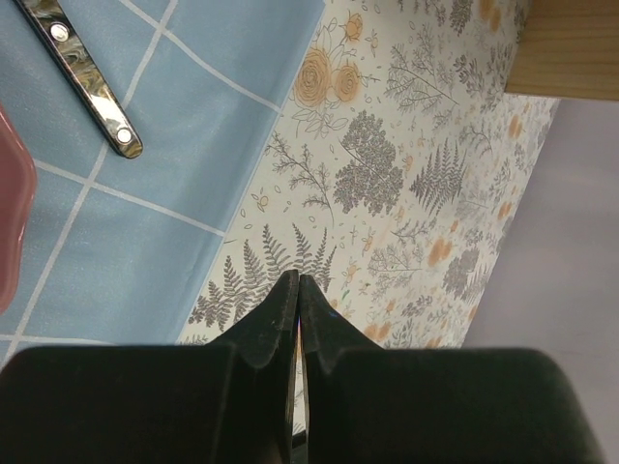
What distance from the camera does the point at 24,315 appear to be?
0.585ft

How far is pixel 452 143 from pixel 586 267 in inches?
21.10

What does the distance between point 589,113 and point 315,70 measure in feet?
2.684

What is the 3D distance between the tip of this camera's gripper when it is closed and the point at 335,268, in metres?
0.221

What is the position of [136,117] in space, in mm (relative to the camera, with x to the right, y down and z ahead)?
(-81, -58, 185)

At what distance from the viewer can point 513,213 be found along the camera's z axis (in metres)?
0.805

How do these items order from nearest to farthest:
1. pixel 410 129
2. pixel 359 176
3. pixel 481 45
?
pixel 359 176 < pixel 410 129 < pixel 481 45

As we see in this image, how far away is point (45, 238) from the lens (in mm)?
174

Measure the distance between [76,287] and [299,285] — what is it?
0.131m

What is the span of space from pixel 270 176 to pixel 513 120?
524 millimetres

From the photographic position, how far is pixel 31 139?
0.516 feet

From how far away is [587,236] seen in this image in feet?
2.556

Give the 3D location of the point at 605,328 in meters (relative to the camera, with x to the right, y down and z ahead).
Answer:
(0.606, 0.185, 0.747)

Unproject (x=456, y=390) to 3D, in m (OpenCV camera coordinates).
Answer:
(0.013, 0.013, 0.031)

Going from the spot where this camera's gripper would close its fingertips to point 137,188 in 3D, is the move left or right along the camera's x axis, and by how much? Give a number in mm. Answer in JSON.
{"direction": "left", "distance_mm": 84}

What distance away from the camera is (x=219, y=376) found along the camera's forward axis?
32 millimetres

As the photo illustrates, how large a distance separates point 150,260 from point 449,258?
50.2 centimetres

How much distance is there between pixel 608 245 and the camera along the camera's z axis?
0.756 metres

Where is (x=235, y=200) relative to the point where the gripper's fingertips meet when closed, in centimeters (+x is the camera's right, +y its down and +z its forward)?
(-3.9, -3.9, 8.0)

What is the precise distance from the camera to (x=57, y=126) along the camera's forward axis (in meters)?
0.163

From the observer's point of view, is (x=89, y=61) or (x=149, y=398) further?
(x=89, y=61)

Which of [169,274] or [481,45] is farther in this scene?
[481,45]

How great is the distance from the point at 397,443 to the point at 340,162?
30.3 cm

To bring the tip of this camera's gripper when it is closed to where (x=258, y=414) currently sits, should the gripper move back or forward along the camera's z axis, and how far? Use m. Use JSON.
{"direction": "back", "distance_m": 0.098}

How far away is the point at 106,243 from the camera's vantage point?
195 mm

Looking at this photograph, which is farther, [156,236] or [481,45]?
[481,45]

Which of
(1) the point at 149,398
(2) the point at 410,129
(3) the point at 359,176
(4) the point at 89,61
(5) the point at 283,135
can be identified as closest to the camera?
(1) the point at 149,398
